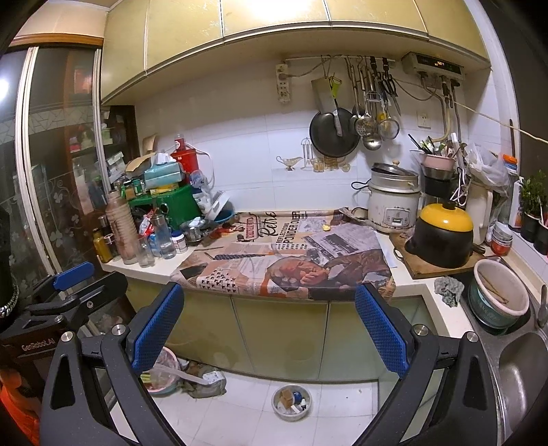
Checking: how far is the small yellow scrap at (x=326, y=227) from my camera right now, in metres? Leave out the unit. 0.942
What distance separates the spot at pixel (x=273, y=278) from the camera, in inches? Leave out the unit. 25.4
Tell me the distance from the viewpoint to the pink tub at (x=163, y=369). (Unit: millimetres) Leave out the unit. 847
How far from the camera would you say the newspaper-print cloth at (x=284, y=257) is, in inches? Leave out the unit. 29.7
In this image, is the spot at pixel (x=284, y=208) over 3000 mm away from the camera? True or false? false
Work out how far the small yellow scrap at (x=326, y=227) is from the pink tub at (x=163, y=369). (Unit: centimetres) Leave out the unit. 114.0
